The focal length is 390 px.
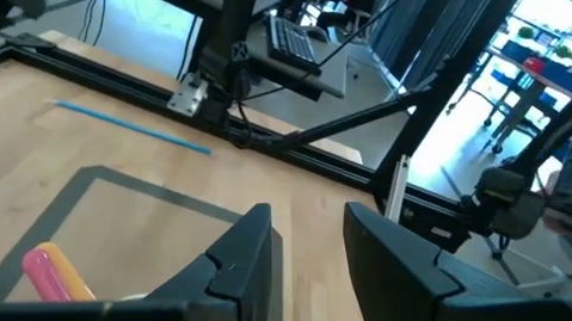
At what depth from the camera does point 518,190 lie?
76.5cm

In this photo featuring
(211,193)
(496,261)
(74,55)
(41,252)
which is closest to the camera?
(41,252)

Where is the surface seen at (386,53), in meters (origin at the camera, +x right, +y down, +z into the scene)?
(1.346, -1.450, 5.219)

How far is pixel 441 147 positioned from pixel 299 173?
352.9 cm

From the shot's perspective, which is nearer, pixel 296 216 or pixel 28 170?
pixel 28 170

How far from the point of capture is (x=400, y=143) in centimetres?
74.2

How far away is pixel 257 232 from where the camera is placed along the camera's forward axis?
8.5cm

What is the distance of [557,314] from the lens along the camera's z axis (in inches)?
1.53

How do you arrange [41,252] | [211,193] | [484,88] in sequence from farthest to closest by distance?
[484,88] > [211,193] > [41,252]

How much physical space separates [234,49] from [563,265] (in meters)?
3.055

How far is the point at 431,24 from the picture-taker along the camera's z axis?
460.2cm

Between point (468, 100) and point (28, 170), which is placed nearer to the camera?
point (28, 170)

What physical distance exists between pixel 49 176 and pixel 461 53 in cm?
64.4

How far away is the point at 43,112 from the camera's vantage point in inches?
22.31

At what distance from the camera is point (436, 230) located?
836 mm

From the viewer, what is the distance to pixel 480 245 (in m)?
2.760

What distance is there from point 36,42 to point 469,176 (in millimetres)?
3618

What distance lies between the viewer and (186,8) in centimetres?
101.1

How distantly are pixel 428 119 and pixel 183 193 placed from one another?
45.1cm

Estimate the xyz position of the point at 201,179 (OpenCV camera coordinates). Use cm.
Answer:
(-13.2, 3.0, 59.9)

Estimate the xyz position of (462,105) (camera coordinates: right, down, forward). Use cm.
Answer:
(219.1, -68.5, 486.2)

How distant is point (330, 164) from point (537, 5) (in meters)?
4.935

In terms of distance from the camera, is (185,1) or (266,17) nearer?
(185,1)
